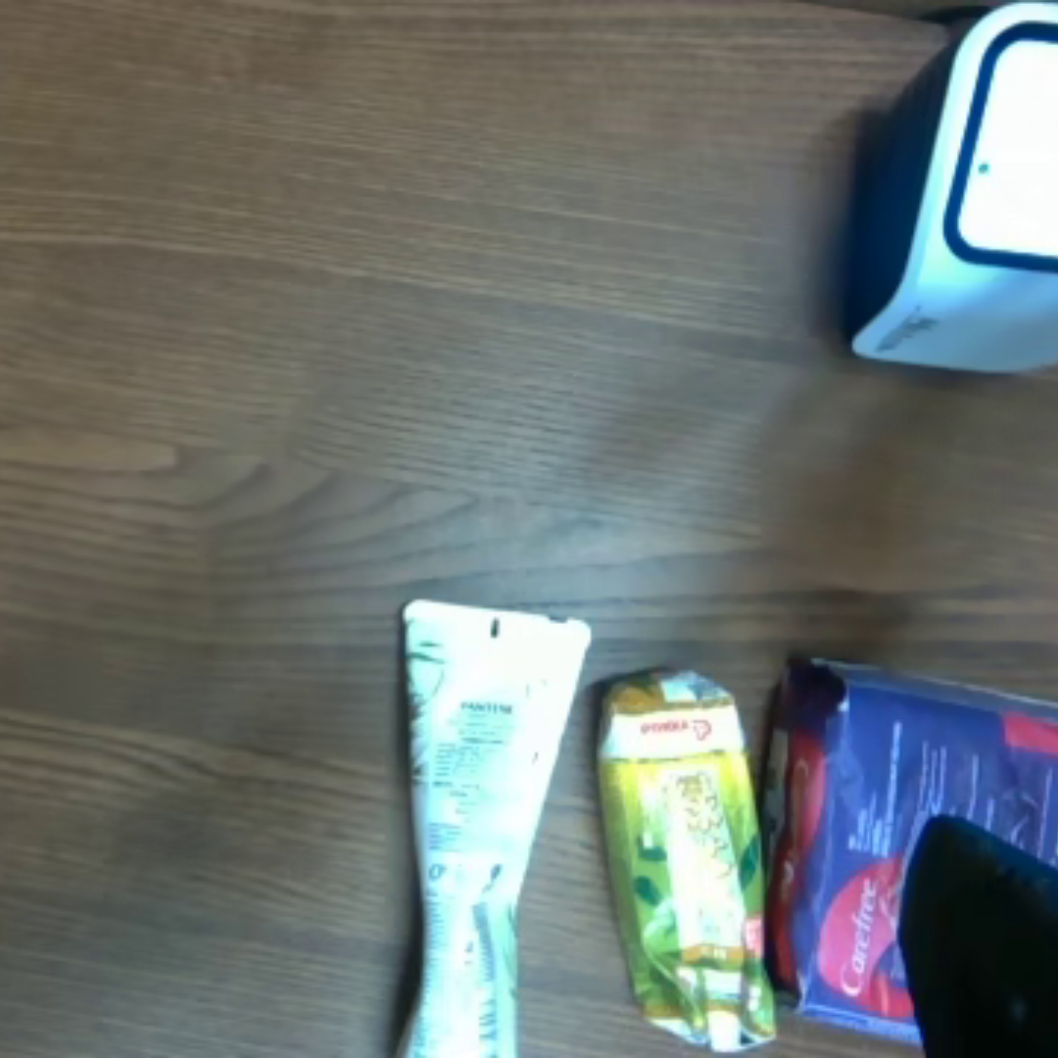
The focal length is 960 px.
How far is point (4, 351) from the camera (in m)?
0.42
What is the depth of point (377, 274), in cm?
42.7
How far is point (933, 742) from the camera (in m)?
0.35
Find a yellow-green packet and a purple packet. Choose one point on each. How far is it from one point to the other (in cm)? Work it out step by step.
Yellow-green packet: at (674, 774), depth ≈ 36.5 cm
Purple packet: at (903, 750), depth ≈ 35.1 cm
Gap in the image plane ≈ 8.2 cm
Depth gap = 36.5 − 35.1 = 1.4 cm
Straight-line distance = √(gap in the image plane² + depth gap²) = √(8.2² + 1.4²) = 8.3 cm
